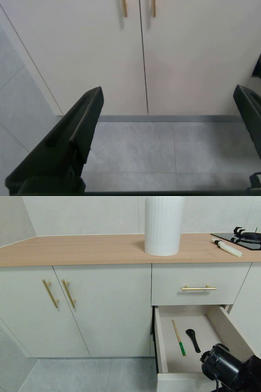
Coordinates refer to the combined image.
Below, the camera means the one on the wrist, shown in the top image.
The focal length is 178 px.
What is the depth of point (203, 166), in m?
0.782
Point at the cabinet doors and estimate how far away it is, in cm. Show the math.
Location: (146, 54)
Endpoints: (144, 57), (258, 57)
Size in pixels = 258 − 144 = 114 px
True size ≈ 40.3 cm
Distance = focal length × true size / size in pixels = 178 × 40.3 / 114 = 62.9 cm
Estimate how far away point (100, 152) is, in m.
0.852
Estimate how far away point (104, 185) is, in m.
0.731
